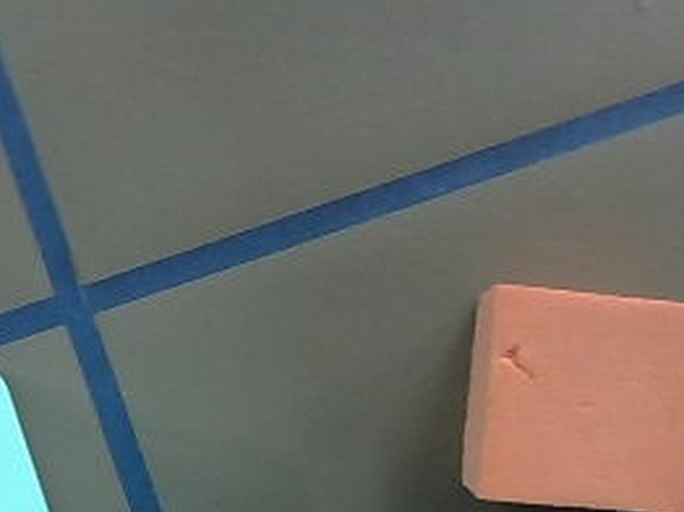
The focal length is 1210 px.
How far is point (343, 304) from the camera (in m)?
0.391
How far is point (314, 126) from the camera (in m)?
0.389
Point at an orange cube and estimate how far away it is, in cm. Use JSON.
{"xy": [591, 385], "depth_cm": 33.5}
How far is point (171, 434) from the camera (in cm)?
39.2
